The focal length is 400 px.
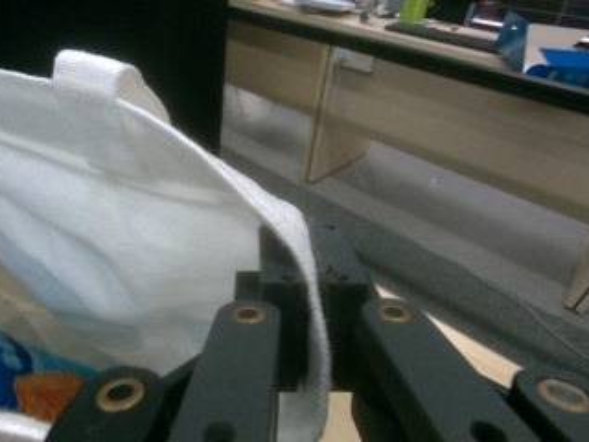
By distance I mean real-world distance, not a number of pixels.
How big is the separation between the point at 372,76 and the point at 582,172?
77.1cm

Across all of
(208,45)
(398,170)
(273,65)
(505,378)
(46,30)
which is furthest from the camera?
(398,170)

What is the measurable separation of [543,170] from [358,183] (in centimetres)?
84.4

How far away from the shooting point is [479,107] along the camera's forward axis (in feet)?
4.671

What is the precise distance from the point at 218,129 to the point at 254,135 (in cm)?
86.0

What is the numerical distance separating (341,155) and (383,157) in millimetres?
379

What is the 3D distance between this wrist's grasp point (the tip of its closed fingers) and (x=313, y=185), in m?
1.894

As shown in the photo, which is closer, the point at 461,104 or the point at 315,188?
the point at 461,104

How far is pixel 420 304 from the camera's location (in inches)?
57.10

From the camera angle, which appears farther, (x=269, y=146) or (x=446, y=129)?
(x=269, y=146)

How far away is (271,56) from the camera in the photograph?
1761mm

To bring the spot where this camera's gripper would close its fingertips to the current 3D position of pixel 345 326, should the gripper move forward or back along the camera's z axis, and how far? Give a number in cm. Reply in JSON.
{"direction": "back", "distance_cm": 3.5}

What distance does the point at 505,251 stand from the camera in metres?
1.785

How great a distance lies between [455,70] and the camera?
1.054 metres

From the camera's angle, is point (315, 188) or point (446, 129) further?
point (315, 188)

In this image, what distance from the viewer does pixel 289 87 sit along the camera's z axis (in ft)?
5.853

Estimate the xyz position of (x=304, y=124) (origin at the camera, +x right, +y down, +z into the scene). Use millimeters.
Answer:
(61, -622, 2592)

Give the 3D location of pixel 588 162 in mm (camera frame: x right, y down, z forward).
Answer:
(903, -180, 1314)

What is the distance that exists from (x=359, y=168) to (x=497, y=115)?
2.878ft

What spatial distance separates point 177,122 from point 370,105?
30.62 inches

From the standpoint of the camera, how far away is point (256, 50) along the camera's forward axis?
1.793 meters

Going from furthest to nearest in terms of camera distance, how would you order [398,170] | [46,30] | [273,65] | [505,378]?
[398,170] → [273,65] → [46,30] → [505,378]

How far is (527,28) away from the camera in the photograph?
44.67 inches

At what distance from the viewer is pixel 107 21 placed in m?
1.071

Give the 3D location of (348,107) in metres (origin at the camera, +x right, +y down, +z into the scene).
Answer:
(0.227, -0.480, 1.721)

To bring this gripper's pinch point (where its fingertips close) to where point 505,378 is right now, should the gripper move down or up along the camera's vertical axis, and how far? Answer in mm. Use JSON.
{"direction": "down", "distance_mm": 162}

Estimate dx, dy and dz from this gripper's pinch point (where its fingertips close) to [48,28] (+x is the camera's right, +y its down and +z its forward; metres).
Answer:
(-0.620, -0.495, 0.842)
